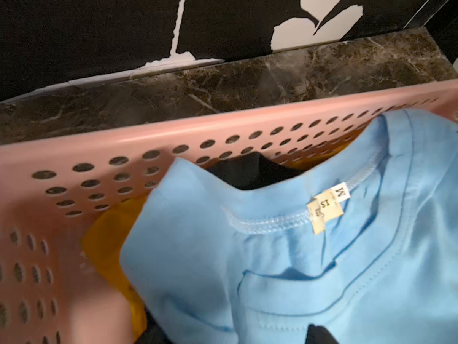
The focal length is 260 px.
[INFO] the light blue t-shirt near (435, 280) distance (gripper tips): 5 inches
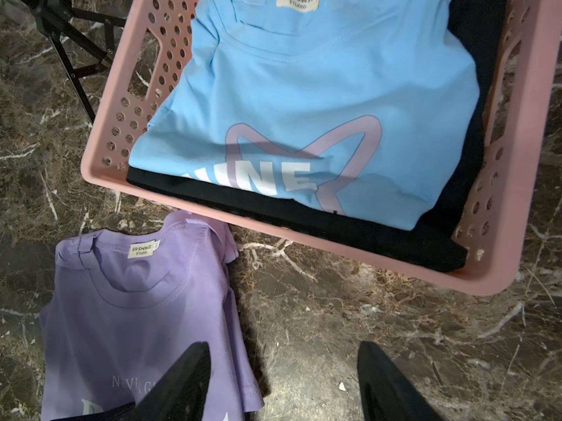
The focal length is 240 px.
[INFO] the basket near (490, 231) distance (gripper tips): 5 inches
